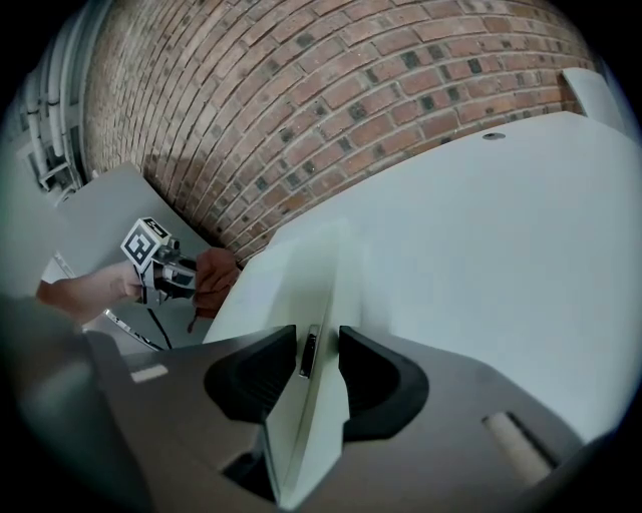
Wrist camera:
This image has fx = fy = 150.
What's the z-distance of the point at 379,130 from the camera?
31.1cm
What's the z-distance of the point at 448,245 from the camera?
13.8cm
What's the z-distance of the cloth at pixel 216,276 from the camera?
24.9cm
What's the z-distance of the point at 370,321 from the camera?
14.5cm
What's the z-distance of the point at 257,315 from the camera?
14.7cm
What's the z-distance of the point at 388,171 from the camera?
34.7cm
